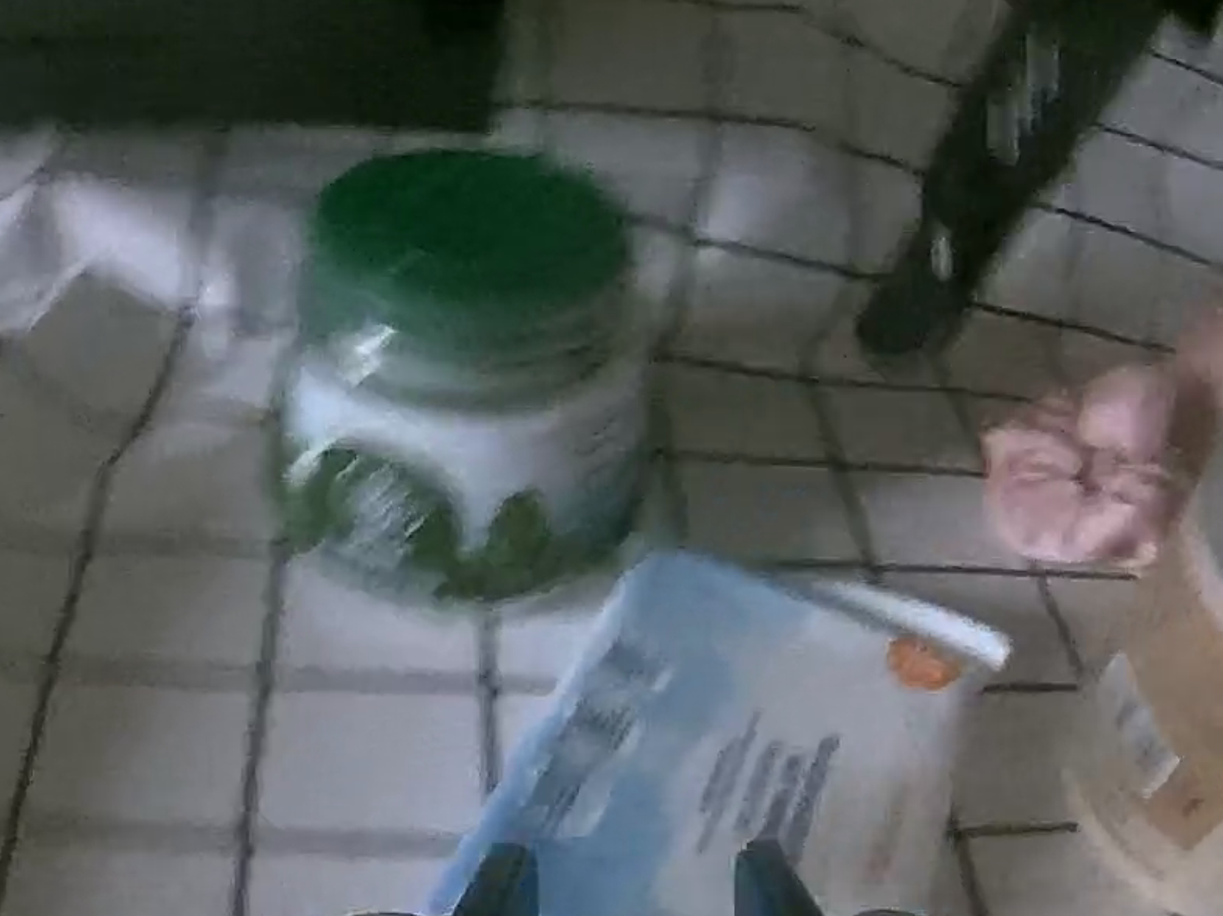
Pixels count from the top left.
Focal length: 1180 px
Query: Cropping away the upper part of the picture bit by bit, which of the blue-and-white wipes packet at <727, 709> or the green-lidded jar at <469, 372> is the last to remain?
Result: The blue-and-white wipes packet.
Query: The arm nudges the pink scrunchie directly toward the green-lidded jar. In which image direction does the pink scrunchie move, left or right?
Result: Left.
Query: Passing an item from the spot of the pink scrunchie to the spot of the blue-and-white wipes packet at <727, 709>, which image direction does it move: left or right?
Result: Left.
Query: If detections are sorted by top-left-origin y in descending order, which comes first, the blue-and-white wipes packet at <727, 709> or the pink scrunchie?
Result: The blue-and-white wipes packet.
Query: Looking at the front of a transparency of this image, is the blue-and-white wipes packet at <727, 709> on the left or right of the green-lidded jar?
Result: Right.
